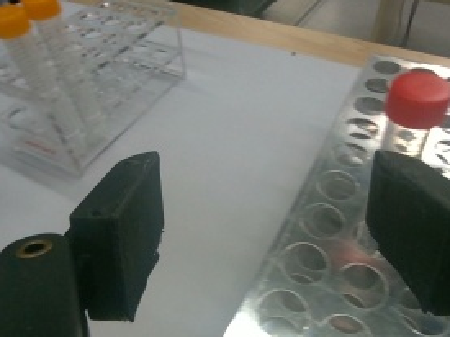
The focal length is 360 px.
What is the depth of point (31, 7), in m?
0.210
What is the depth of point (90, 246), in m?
0.072
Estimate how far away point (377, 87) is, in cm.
22.8
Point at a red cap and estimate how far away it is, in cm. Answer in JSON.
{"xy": [419, 95], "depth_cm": 11.8}
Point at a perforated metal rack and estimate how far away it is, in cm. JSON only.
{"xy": [331, 319], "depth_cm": 13.0}
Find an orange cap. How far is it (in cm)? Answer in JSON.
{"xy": [35, 4], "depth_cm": 21.0}
